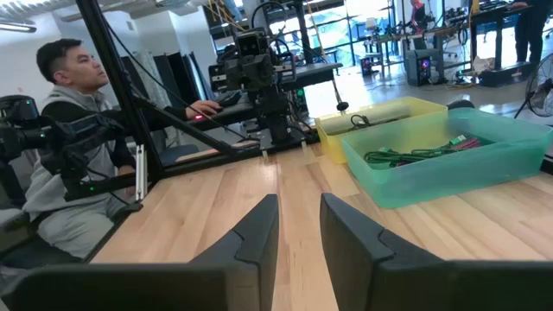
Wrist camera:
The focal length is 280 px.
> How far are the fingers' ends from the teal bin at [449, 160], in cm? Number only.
34.2
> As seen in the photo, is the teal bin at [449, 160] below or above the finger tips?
above
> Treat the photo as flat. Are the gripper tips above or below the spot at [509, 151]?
below
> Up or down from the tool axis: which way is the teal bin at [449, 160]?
down
